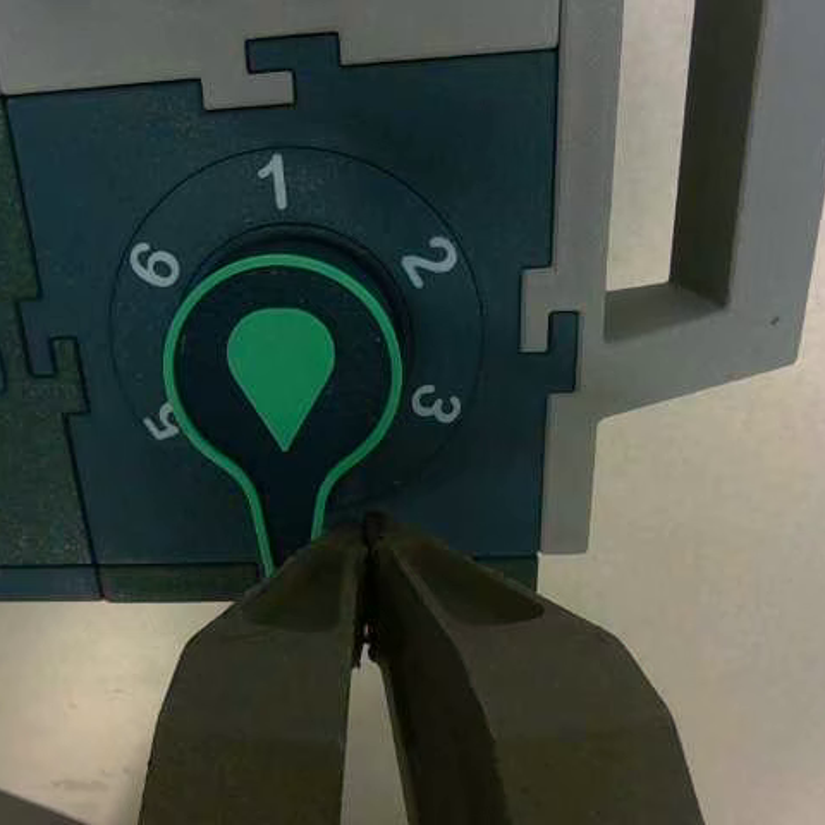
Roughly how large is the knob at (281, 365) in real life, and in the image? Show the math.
Real span ≈ 4.2 cm
Edges: (224, 267), (345, 475)
Span in the image = √((345 - 224)² + (475 - 267)²) = 241 px
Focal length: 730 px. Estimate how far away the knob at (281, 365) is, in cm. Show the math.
Depth = focal length · real span / span in the image = 730 · 4.2 / 241 = 12.7 cm
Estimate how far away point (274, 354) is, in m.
0.124
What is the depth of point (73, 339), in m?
0.148
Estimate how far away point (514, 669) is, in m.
0.077
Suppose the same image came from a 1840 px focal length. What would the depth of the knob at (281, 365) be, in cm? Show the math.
Depth = focal length · real span / span in the image = 1840 · 4.2 / 241 = 32.1 cm
